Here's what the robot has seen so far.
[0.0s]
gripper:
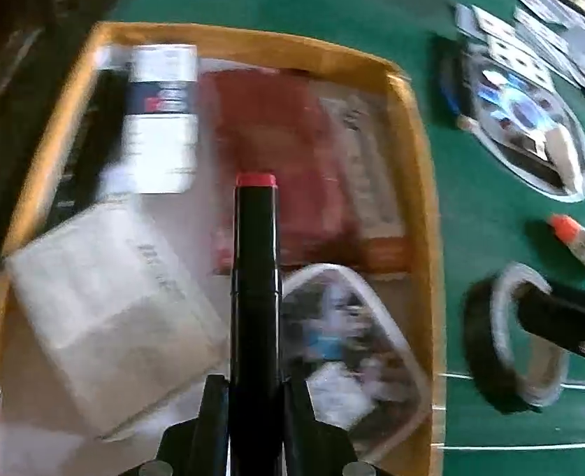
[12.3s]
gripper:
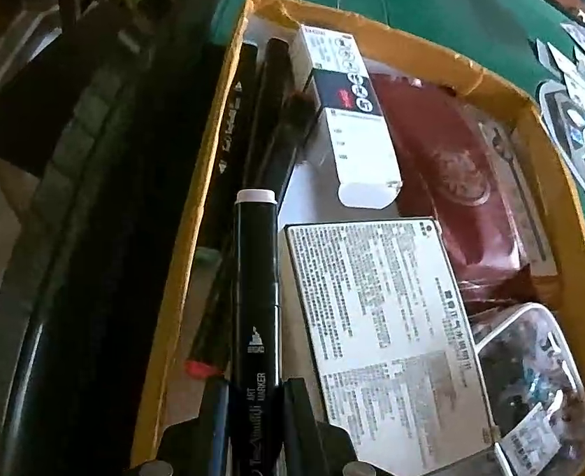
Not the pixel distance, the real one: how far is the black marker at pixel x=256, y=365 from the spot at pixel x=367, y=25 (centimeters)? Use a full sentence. As the crow flies, the black marker at pixel x=256, y=365 to the spot at pixel x=367, y=25 is 22.1 cm.
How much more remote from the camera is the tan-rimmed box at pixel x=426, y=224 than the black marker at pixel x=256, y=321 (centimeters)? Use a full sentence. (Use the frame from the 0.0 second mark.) The extra depth of the tan-rimmed box at pixel x=426, y=224 over the black marker at pixel x=256, y=321 is 12.2 cm.
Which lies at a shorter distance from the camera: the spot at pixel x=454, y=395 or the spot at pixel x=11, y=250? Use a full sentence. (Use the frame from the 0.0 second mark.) When the spot at pixel x=454, y=395 and the spot at pixel x=11, y=250 are compared by distance to the camera, the closer is the spot at pixel x=11, y=250.
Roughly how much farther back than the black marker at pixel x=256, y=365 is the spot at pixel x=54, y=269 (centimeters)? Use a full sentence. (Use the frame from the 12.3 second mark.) Seen from the camera, the spot at pixel x=54, y=269 lies further off than the black marker at pixel x=256, y=365 by about 5.2 cm.
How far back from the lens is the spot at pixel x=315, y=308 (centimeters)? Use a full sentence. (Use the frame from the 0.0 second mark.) The estimated depth of the spot at pixel x=315, y=308 from the camera is 20.8 cm.
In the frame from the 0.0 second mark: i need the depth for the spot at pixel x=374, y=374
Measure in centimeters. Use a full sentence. The range from the camera to the spot at pixel x=374, y=374 is 20.1 cm.
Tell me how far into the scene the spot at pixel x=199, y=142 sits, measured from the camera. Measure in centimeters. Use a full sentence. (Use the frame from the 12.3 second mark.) By my estimate, the spot at pixel x=199, y=142 is 21.5 cm from the camera.
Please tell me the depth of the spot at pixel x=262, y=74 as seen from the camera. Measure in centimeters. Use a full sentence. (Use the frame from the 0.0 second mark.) The spot at pixel x=262, y=74 lies at roughly 29.3 cm from the camera.
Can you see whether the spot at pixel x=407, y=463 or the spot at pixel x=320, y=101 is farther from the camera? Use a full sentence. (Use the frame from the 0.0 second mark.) Seen from the camera, of the spot at pixel x=407, y=463 and the spot at pixel x=320, y=101 the further one is the spot at pixel x=320, y=101.
